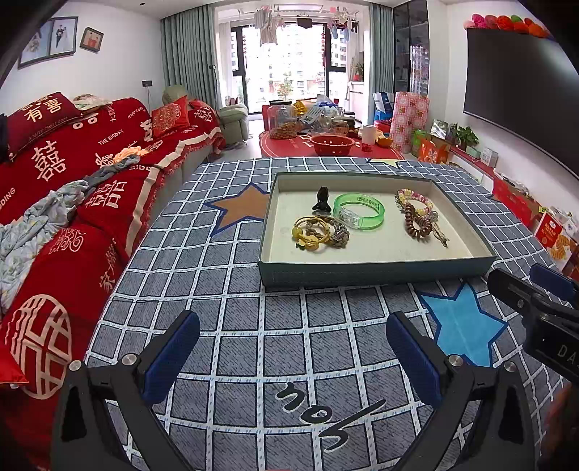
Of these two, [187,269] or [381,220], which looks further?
[381,220]

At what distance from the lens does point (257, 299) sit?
214 mm

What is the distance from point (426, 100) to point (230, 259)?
2.78 meters

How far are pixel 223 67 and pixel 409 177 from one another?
4193 mm

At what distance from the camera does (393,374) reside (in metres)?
0.15

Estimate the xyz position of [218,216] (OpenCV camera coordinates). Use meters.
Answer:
(-0.114, -0.048, 0.331)

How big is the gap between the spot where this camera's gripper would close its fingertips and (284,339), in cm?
6.8

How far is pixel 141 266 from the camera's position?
0.827ft

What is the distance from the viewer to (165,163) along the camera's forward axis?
106.1 cm

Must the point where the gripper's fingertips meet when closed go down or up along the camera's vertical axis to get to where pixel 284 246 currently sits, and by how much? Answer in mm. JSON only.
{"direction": "up", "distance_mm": 37}

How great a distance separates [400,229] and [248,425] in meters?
0.29

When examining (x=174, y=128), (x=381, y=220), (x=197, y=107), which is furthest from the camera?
(x=197, y=107)

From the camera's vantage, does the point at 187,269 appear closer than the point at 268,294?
No

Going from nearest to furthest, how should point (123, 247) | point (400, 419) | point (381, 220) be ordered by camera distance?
point (400, 419) < point (381, 220) < point (123, 247)

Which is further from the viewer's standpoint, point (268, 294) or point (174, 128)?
point (174, 128)

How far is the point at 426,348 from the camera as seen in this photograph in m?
0.07

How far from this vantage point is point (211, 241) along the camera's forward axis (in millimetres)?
285

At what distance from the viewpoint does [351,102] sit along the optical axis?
12.132ft

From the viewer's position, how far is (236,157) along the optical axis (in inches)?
86.46

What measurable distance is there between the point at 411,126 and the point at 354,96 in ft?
6.84

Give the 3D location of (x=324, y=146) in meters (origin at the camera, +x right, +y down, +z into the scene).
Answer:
(0.121, -0.378, 0.771)

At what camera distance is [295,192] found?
37.1cm

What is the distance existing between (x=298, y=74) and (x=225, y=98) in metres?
1.57

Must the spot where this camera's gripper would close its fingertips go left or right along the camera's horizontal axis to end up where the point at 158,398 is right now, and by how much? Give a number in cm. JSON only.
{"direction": "left", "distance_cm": 4.7}

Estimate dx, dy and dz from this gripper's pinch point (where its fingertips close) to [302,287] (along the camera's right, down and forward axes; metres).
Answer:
(0.011, 0.006, 0.094)

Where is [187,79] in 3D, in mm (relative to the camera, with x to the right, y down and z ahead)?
(-1522, -2450, 2289)

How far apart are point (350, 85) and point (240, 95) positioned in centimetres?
228.6
